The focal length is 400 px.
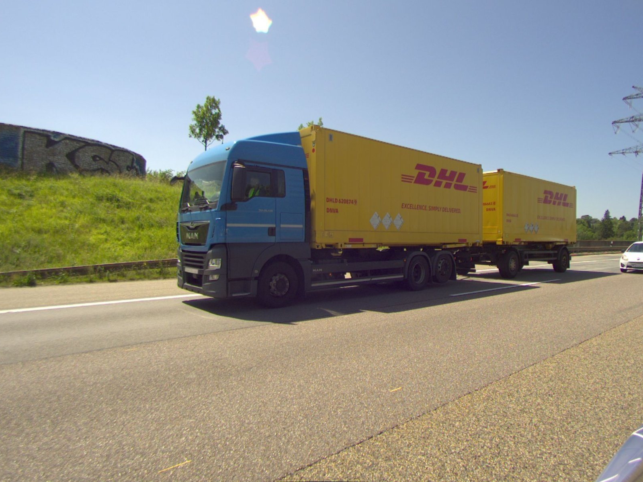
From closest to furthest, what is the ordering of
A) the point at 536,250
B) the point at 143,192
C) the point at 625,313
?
the point at 625,313, the point at 536,250, the point at 143,192

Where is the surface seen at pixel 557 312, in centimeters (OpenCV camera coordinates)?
(477, 139, 803)

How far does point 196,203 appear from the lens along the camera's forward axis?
8618 millimetres

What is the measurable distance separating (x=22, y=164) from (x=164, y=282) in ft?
41.4

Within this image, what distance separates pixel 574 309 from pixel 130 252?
15.7 meters

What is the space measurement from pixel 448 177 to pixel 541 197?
674cm

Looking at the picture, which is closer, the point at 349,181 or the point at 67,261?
the point at 349,181

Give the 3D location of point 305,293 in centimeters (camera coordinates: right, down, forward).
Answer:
(-36, 116, 915)

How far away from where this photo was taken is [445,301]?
372 inches

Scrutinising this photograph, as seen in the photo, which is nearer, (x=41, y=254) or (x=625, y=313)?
(x=625, y=313)

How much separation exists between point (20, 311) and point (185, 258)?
10.5ft

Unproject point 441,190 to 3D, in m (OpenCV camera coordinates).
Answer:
(3.68, -1.47, 12.15)

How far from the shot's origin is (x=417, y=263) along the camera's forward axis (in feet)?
37.9

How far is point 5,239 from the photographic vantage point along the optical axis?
15.1 meters

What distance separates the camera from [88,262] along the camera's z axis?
13.5 m

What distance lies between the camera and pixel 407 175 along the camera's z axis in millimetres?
11096

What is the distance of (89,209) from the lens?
1828 centimetres

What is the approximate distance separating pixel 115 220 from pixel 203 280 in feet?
39.3

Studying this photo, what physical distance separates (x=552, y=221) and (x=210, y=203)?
15416 mm

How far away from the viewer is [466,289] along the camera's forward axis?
38.2 ft

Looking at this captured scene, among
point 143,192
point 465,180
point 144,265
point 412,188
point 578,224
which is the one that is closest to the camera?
point 412,188

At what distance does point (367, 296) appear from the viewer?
1009 cm
